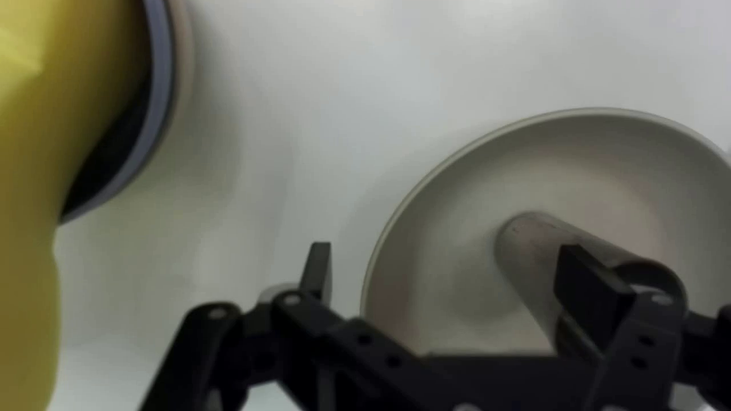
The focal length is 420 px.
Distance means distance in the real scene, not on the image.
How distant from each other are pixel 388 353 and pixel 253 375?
0.048m

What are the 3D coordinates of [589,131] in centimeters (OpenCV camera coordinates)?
(11.6, -3.9, 21.8)

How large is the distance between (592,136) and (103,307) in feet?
1.012

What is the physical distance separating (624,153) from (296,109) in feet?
0.596

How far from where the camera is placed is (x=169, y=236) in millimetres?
255

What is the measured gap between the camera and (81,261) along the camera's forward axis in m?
0.258

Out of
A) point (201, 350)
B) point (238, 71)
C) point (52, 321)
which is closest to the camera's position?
point (201, 350)

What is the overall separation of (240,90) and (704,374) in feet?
0.746

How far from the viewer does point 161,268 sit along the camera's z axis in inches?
10.29

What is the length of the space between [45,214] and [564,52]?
251 mm

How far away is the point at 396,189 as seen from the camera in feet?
0.823

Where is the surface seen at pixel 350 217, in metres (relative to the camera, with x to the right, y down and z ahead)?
(-0.010, 0.007, 0.255)

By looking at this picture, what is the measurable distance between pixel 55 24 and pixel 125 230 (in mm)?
169

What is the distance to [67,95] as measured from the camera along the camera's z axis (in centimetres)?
12.4

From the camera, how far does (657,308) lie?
110 millimetres

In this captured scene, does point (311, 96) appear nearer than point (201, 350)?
No

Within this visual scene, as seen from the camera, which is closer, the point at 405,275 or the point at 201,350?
the point at 201,350

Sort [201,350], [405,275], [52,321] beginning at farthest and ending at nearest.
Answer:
[405,275]
[52,321]
[201,350]

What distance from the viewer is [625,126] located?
20.9 centimetres

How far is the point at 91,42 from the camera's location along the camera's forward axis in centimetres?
12.4

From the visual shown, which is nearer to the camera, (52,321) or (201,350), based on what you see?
(201,350)

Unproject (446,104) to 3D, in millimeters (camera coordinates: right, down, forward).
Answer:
(45, -58, 237)

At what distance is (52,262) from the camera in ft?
0.526
